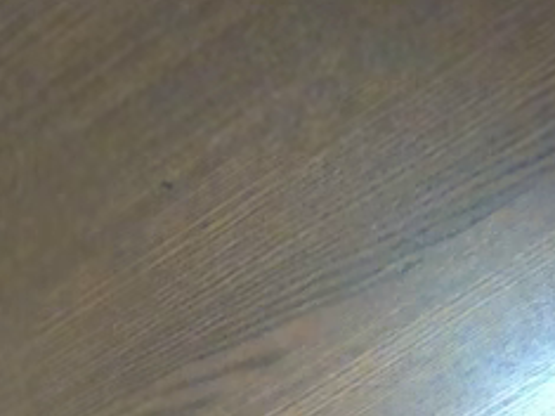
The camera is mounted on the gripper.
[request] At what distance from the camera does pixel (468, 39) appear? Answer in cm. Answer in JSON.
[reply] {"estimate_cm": 35.1}
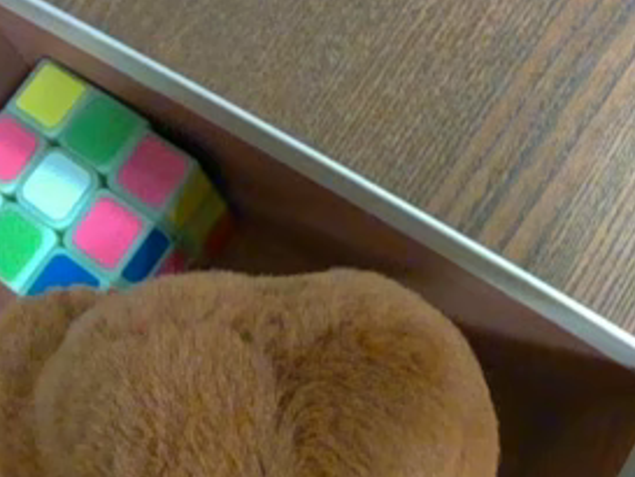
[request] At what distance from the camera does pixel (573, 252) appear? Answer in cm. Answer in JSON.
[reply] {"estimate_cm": 23.9}
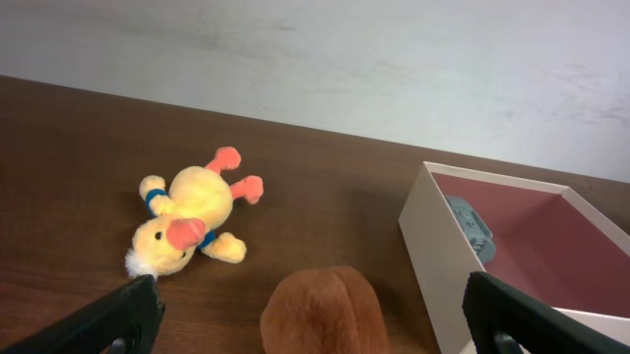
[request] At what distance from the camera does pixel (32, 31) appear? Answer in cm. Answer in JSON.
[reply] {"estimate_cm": 52.8}
